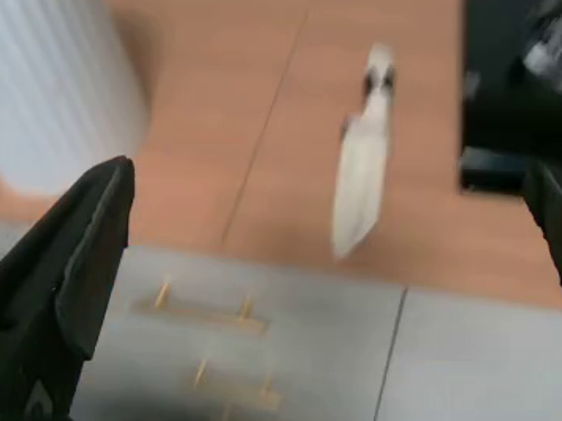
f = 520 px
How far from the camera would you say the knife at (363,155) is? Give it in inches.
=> 20
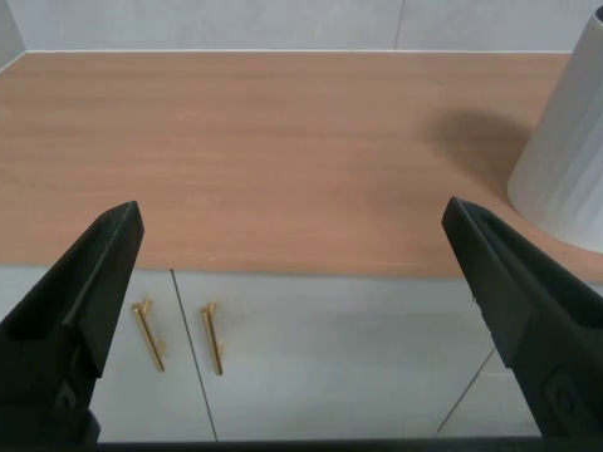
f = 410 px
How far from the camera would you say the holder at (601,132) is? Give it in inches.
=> 16
